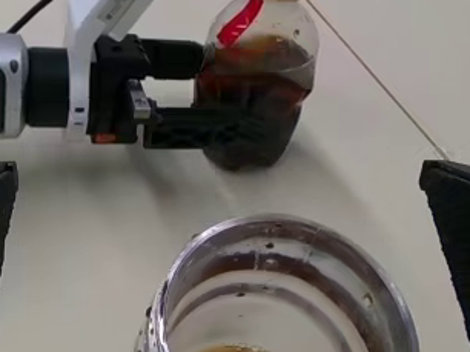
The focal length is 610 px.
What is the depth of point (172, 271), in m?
0.15
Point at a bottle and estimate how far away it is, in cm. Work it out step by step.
Position in the image: (263, 39)
Endpoints: (206, 44), (314, 73)
Size in pixels = √((314 − 206)² + (73 − 44)²) = 112 px
Actual size ≈ 6.8 cm
Depth = focal length × actual size ÷ size in pixels = 610 × 6.8 ÷ 112 = 37.0 cm
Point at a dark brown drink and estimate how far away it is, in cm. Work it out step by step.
Position in the image: (260, 77)
Endpoints: (195, 103), (300, 103)
Size in pixels = 300 − 195 = 105 px
Actual size ≈ 6.5 cm
Depth = focal length × actual size ÷ size in pixels = 610 × 6.5 ÷ 105 = 37.8 cm
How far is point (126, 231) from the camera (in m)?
0.36
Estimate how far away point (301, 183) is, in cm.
40.2
